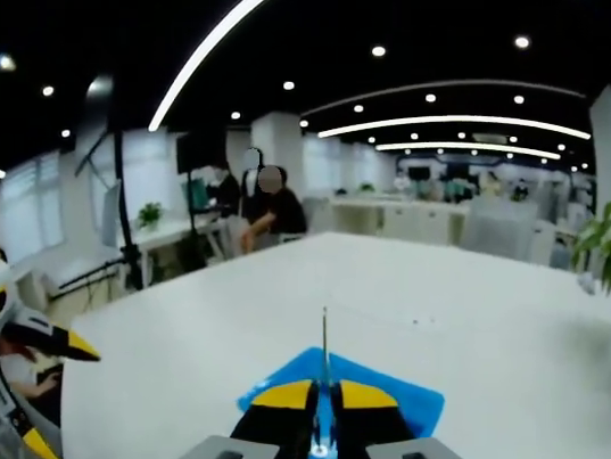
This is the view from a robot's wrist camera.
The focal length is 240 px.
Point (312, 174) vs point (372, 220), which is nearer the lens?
point (372, 220)
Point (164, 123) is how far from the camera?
3.51 m
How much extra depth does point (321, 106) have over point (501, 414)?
3.51 m
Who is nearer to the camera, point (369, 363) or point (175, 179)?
point (369, 363)
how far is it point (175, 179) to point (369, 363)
4.18 m
